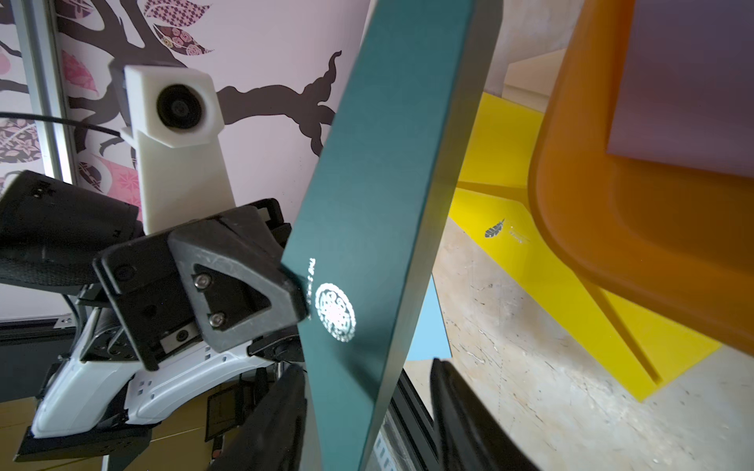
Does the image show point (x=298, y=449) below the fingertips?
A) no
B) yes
B)
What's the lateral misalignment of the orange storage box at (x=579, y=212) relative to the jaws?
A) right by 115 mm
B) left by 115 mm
A)
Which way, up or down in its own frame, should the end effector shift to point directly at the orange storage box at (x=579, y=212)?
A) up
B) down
A)
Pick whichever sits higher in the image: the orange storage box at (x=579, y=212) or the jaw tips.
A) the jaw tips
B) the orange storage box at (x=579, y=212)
B)
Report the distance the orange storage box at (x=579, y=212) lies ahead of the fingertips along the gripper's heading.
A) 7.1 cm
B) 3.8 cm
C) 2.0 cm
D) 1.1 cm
A)
